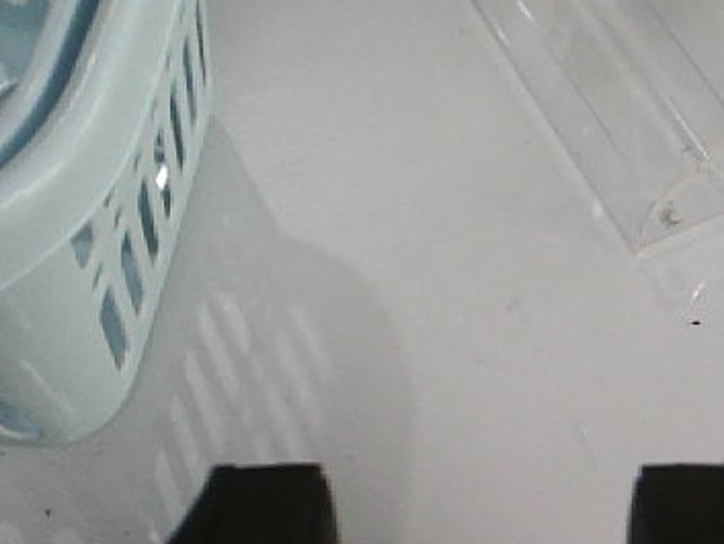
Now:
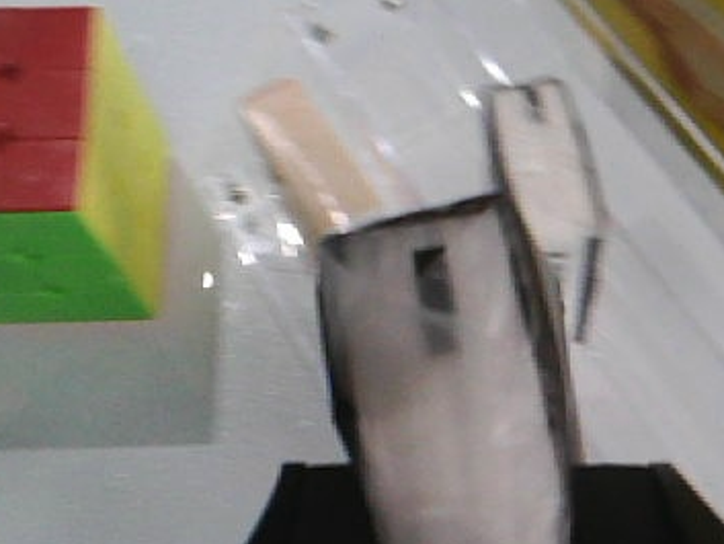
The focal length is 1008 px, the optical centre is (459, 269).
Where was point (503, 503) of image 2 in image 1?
out of view
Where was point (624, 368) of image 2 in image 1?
out of view
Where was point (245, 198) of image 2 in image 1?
out of view
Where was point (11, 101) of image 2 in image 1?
out of view
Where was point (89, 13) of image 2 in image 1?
out of view
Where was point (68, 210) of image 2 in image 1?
out of view
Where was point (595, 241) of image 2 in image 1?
out of view
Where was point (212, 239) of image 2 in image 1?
out of view
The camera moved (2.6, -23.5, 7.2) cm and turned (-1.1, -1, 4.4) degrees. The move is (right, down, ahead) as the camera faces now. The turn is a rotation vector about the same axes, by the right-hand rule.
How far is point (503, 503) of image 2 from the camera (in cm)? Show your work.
Same point in image 1: out of view, so can't triangulate
Depth by eye ≈ 9.6 cm
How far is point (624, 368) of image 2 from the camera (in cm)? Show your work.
Same point in image 1: out of view, so can't triangulate
Depth by eye ≈ 41.7 cm
